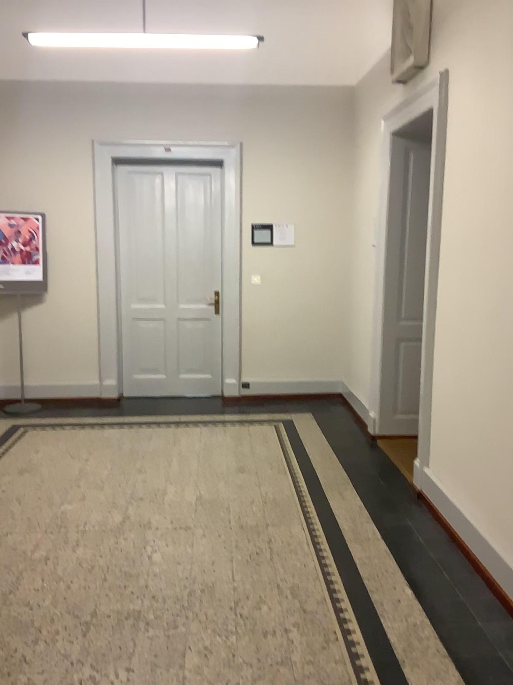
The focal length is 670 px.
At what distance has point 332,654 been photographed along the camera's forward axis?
257 centimetres

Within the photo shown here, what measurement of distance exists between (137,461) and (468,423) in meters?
2.37

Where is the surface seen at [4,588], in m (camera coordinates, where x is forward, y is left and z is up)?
(3.04, 1.14, -1.10)

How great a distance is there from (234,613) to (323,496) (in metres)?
1.39

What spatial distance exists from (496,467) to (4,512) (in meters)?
2.70

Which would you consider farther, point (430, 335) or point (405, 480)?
point (405, 480)

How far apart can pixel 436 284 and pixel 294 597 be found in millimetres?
1849

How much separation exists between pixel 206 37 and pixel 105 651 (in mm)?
3820

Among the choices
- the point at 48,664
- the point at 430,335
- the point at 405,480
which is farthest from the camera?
the point at 405,480

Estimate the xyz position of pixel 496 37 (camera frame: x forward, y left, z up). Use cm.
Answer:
(306, -111, 140)

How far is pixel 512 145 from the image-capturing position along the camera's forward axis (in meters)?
2.92

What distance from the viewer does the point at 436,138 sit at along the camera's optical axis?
12.5 feet

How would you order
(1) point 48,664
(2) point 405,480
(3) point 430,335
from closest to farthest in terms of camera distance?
(1) point 48,664 → (3) point 430,335 → (2) point 405,480

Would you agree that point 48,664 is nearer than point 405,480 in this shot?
Yes

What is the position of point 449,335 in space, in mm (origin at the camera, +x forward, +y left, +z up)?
(3726, -1073, 41)

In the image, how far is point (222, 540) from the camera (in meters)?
3.50

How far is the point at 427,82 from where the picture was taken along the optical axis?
13.1 feet

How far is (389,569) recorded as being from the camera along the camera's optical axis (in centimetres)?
321

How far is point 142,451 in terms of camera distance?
4953 mm

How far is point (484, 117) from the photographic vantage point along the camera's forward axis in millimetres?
3219

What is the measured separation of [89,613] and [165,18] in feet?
11.2

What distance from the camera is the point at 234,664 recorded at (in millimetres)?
2491
